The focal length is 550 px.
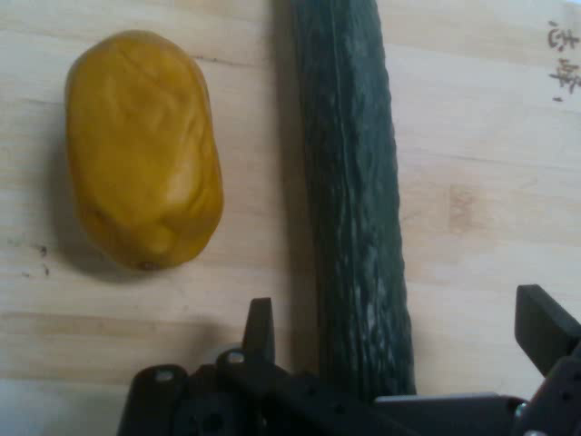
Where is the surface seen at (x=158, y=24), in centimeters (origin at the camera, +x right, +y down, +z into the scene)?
(-6.0, -8.7, 25.0)

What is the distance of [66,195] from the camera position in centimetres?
22.1

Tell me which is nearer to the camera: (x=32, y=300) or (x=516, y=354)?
(x=32, y=300)

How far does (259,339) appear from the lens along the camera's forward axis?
0.142 meters

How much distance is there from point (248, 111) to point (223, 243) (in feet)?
0.205

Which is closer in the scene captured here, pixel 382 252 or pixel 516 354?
pixel 382 252

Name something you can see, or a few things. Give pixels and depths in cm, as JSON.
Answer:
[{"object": "cucumber", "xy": [349, 183], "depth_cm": 20.7}, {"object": "potato", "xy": [142, 151], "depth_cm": 17.7}]

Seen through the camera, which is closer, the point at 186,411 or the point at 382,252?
the point at 186,411

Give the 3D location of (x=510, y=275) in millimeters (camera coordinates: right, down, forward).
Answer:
(100, 27, 252)

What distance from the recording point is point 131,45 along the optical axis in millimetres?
189

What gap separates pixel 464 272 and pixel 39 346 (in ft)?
0.582

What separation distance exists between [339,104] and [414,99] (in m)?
0.066

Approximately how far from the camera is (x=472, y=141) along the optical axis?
267 millimetres

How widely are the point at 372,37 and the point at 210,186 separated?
9.7 centimetres

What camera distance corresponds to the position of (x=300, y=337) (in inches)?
8.84

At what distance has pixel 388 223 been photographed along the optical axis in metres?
0.206

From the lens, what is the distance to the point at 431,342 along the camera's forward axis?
0.236m

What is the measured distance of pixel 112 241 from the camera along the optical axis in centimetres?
18.1
